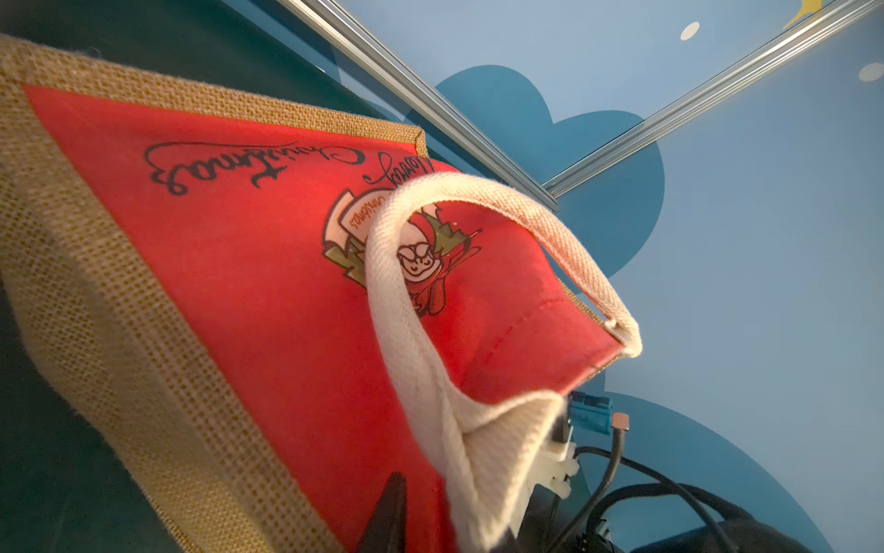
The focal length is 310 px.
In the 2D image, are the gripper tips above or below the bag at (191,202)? The gripper tips appear below the bag at (191,202) in the 2D image.
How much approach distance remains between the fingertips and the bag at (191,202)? About 6.0 cm along the axis.
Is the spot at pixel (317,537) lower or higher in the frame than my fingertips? The spot at pixel (317,537) is lower in the frame.
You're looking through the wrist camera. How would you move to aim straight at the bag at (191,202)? Roughly 9.7 cm left and 5.9 cm up.
